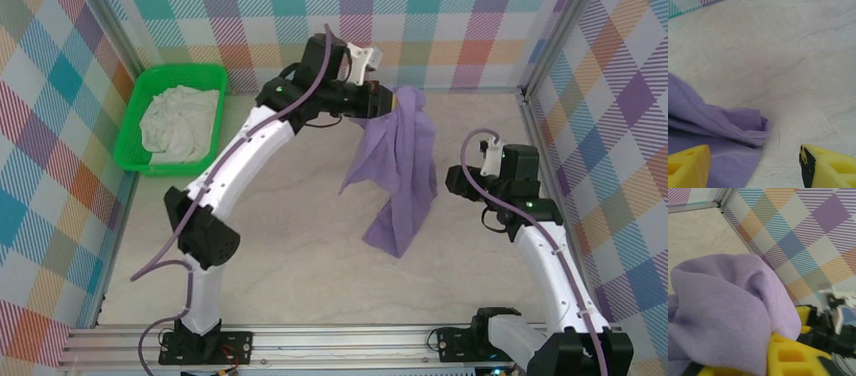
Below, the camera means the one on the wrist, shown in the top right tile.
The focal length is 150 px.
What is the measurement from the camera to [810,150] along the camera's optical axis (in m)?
0.08

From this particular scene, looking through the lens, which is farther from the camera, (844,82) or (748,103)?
(748,103)

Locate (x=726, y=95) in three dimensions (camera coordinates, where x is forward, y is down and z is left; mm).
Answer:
(331, 3, 78)

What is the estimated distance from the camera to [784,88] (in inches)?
11.76

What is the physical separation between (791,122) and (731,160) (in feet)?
0.40

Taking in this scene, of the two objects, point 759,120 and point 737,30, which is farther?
point 737,30

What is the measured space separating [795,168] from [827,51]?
22.0 centimetres

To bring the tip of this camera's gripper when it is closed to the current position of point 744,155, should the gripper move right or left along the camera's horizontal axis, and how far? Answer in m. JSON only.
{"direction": "left", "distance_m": 0.024}

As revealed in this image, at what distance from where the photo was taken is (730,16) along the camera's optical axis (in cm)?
41.9

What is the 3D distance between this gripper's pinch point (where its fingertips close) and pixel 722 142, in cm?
15.4

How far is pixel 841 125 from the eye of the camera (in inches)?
9.85

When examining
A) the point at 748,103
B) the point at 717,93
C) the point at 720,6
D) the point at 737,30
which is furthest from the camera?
the point at 720,6

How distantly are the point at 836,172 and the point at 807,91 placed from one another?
0.759 feet

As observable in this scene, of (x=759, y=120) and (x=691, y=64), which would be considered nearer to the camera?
(x=759, y=120)

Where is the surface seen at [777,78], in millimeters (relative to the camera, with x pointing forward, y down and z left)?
(311, -30, -30)

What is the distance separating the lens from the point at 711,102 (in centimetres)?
33.6

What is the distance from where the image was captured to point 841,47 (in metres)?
0.30

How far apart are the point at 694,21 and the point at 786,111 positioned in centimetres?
40.0

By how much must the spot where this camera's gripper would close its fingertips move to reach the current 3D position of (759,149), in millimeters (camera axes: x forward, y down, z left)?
(177, 62, -1)

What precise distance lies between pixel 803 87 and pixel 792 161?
13.0cm

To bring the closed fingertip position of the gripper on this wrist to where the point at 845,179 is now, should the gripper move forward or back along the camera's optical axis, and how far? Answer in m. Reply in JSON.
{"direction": "back", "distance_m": 0.034}

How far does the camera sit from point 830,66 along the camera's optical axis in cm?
29.0

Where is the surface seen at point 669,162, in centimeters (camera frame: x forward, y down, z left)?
(6.9, 3.2, 4.3)

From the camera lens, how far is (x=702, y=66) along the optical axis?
38.3 centimetres

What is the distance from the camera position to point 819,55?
11.92 inches

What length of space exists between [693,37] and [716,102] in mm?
232

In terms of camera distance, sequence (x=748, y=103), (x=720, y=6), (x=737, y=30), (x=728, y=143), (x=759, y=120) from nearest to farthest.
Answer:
(x=728, y=143) < (x=759, y=120) < (x=748, y=103) < (x=737, y=30) < (x=720, y=6)
